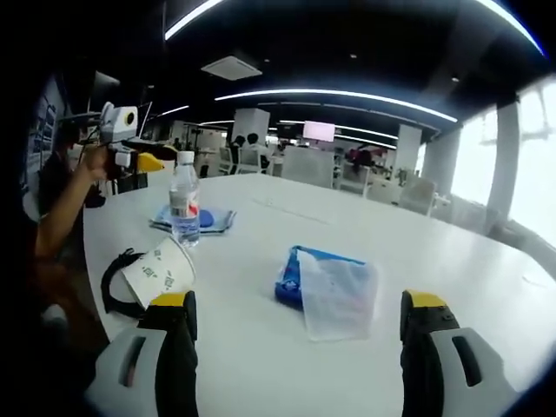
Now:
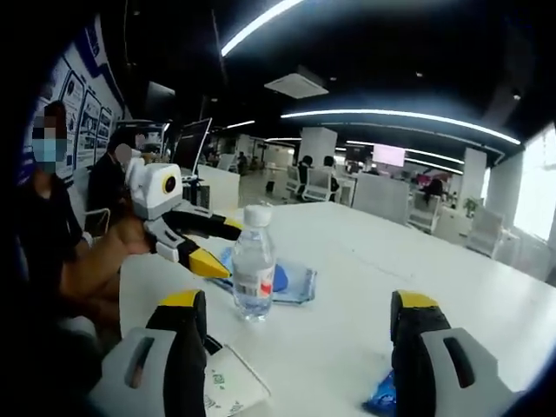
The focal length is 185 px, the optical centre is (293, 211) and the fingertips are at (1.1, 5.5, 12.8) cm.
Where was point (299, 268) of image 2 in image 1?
[222, 211]
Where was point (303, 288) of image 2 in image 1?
[224, 221]
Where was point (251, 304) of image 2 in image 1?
[183, 226]
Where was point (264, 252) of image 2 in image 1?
[190, 179]
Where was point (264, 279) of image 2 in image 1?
[191, 201]
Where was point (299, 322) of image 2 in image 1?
[220, 245]
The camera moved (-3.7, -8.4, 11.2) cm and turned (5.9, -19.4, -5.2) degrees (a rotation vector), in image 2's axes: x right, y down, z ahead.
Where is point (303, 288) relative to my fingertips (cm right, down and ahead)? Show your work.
Match in image 1: (224, 221)
Lens distortion: too large to triangulate
Estimated depth ≈ 32.4 cm
Right of the camera ≈ 1.8 cm
Down from the camera ≈ 14.5 cm
From the fingertips = (right, down, depth) - fingertips = (1.8, 14.5, 32.4) - (1.1, 5.5, 12.8) = (0.7, 9.0, 19.6) cm
Would closing now pinch that exact spot? no
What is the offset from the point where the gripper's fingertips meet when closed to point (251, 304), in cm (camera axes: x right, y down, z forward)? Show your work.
Match in image 1: (183, 226)
Lens distortion: too large to triangulate
Estimated depth ≈ 22.4 cm
Right of the camera ≈ -5.8 cm
Down from the camera ≈ 12.7 cm
From the fingertips = (right, down, depth) - fingertips = (-5.8, 12.7, 22.4) - (1.1, 5.5, 12.8) = (-6.9, 7.2, 9.6) cm
Would closing now pinch that exact spot? no
